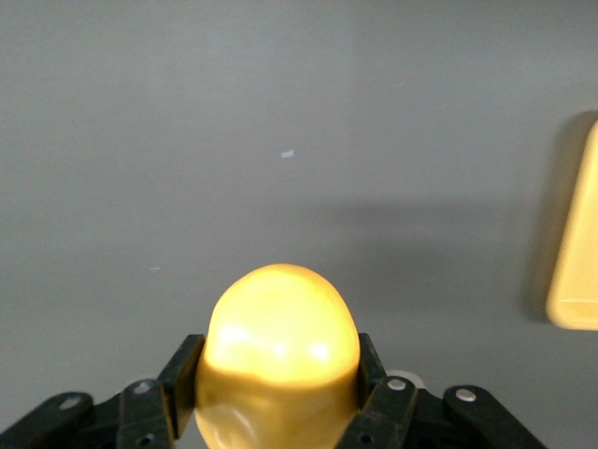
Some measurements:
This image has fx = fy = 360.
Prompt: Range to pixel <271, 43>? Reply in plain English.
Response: The camera depth at pixel <271, 43> is 0.384 metres.

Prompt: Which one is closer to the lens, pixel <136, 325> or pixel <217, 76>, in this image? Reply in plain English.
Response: When pixel <136, 325> and pixel <217, 76> are compared by distance to the camera, the closer is pixel <217, 76>.

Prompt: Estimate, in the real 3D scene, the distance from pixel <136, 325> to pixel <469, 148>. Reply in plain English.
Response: The estimated distance from pixel <469, 148> to pixel <136, 325> is 0.470 metres.

